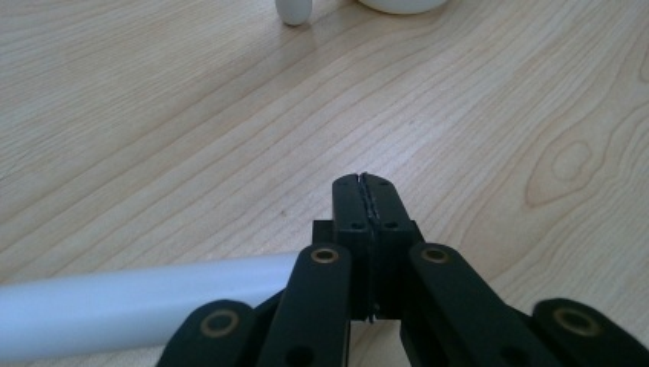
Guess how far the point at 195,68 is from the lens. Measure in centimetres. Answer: 15.7 centimeters
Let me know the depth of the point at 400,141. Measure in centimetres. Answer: 14.7 centimeters
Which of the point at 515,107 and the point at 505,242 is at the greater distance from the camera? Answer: the point at 515,107
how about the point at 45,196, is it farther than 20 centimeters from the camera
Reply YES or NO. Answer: NO
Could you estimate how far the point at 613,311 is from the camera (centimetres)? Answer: 12.4 centimeters
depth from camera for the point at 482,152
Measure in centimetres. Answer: 14.7 centimeters
